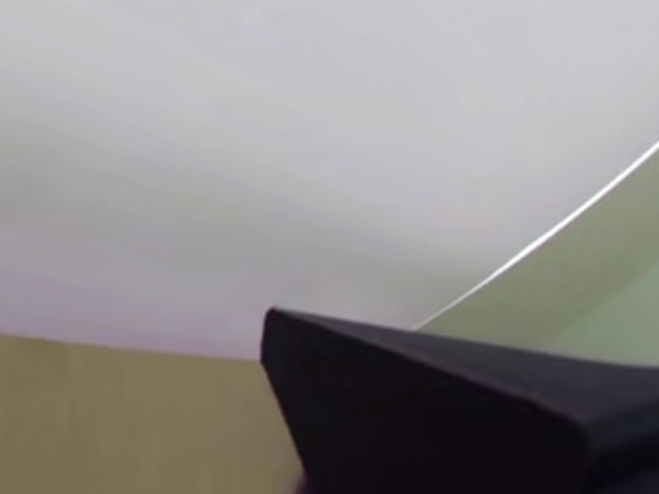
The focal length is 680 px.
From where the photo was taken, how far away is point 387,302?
1168 mm

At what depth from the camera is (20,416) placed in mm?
492

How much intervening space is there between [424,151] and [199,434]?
408 millimetres

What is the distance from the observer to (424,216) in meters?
0.949

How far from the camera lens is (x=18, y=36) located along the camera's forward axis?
427 mm

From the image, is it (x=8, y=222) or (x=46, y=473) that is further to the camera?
(x=8, y=222)

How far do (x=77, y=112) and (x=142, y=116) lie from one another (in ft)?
0.192

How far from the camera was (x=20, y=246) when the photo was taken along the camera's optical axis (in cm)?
63.3

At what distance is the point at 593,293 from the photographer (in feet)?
6.526

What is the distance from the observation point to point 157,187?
643 mm

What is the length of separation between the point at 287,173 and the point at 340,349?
2.061ft

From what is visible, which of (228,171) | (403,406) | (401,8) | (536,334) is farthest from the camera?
(536,334)

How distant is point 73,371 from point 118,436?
72mm

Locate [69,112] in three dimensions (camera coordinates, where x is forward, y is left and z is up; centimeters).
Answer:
(51.2, 20.9, 10.9)

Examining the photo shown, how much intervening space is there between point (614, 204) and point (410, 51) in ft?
2.628

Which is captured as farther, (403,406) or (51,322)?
(51,322)

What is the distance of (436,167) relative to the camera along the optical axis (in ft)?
2.786

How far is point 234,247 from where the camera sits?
0.802 m

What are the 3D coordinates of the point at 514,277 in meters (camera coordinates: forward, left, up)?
(1.361, -0.387, -0.069)

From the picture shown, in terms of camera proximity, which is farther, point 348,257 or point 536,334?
point 536,334

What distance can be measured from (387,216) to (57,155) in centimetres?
47.0

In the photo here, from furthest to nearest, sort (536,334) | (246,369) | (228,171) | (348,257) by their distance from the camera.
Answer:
(536,334) → (348,257) → (246,369) → (228,171)

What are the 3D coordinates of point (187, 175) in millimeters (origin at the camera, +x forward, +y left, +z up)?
(648, 139, 70)
